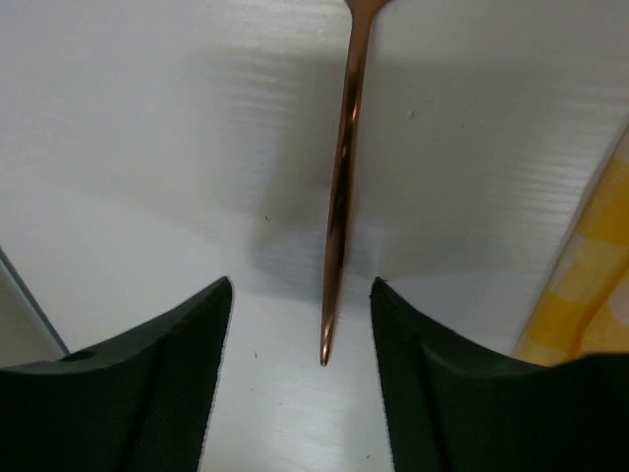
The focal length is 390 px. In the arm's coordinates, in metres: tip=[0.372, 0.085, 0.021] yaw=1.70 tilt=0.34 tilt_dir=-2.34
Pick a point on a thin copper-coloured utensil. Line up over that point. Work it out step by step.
Thin copper-coloured utensil: pixel (361, 36)
Going straight down, the gripper lands at: (305, 265)
Gap right in the image ≈ 0.017 m
Gap up in the image ≈ 0.085 m
Image right, in the arm's axes = (cos(yaw), sin(yaw)) = (cos(1.70), sin(1.70)) = (-0.129, 0.992)
Image up, in the arm's axes = (-sin(yaw), cos(yaw)) = (-0.992, -0.129)
Move = gap right × image right + gap up × image up = 0.017 × (-0.129, 0.992) + 0.085 × (-0.992, -0.129) = (-0.087, 0.006) m
New position = tip + move = (0.372, 0.085) + (-0.087, 0.006) = (0.285, 0.091) m
Distance to move = √((-0.087)² + 0.006²) = 0.087 m
Lined up before moving (within 0.02 m)? 0.087 ≥ 0.02, so no
